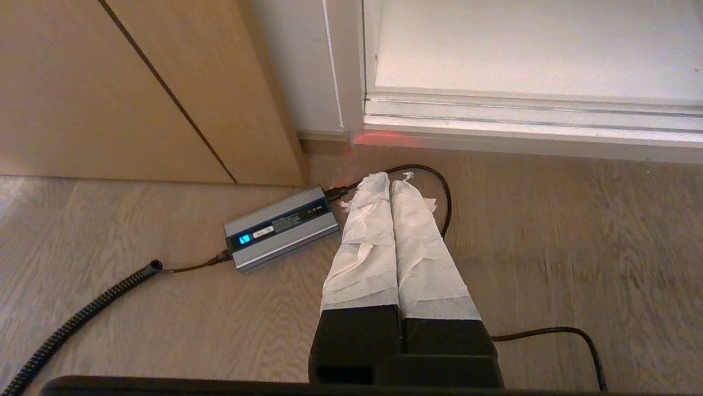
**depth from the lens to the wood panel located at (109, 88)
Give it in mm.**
Depth: 541 mm.

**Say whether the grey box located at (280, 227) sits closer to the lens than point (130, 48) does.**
no

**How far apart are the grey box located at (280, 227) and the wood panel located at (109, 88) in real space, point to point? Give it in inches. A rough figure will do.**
I'd say 14 in.

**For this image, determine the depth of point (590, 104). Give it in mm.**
772 mm from the camera.

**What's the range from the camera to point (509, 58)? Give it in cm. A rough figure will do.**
83 cm from the camera.

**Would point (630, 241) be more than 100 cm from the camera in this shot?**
no

